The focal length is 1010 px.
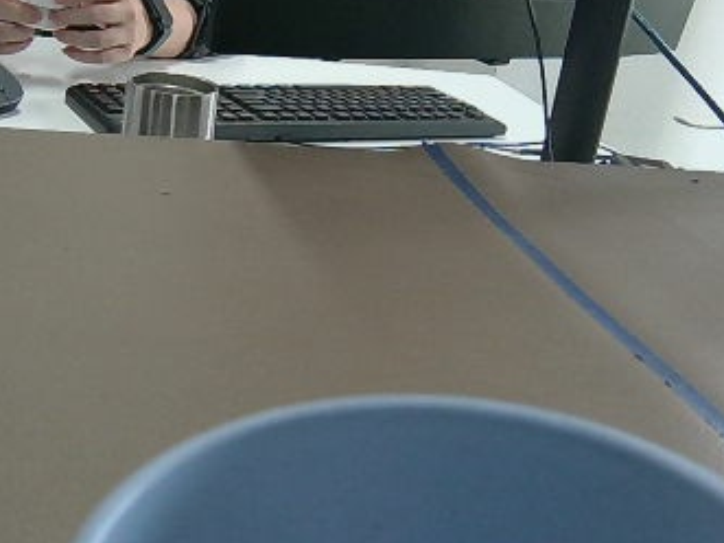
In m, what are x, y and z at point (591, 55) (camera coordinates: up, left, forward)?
(0.155, -0.164, 0.737)

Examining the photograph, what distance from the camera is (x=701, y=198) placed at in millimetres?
646

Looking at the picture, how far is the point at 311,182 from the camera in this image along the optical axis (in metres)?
0.547

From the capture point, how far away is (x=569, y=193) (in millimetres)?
609

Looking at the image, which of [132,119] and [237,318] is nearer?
[237,318]

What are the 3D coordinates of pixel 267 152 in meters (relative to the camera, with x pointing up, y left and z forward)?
(0.069, 0.054, 0.579)

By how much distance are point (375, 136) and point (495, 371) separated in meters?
0.641

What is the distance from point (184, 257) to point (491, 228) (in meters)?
0.175

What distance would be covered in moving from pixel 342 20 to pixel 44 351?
406 millimetres

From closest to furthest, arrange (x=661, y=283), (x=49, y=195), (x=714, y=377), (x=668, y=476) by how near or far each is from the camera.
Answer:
(x=668, y=476) < (x=714, y=377) < (x=49, y=195) < (x=661, y=283)

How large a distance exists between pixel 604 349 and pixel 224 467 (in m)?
0.258

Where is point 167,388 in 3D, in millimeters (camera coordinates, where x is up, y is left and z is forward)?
(-39, 65, 335)

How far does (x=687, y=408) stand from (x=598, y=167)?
1.003 feet

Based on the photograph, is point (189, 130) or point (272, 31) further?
point (272, 31)

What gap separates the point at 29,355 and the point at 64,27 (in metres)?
0.740

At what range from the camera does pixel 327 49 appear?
27.06 inches

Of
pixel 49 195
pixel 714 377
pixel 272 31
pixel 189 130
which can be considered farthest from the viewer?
pixel 272 31

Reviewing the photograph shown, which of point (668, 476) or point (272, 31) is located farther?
point (272, 31)

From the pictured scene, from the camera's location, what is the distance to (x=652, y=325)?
1.486 feet

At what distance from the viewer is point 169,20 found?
3.619 ft

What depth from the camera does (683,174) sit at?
2.252ft

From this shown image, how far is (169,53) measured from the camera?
1.151 meters

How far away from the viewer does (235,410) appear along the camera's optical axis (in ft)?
1.083
